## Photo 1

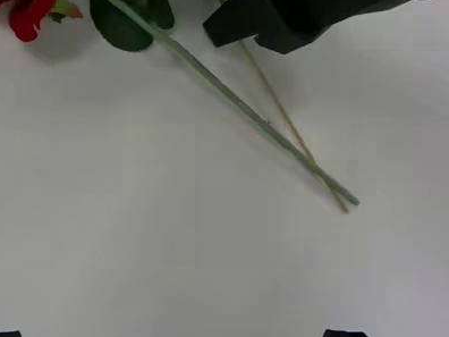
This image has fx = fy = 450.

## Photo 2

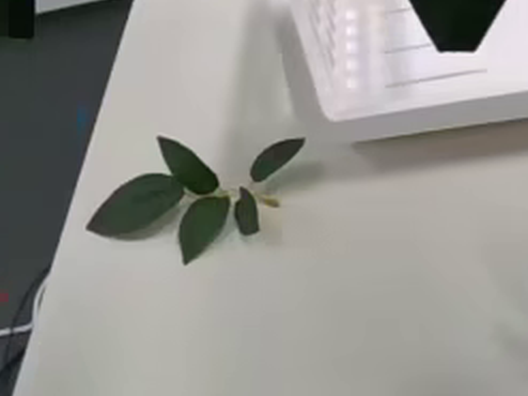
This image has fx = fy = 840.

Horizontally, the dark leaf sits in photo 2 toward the left.
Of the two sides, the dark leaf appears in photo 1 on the left.
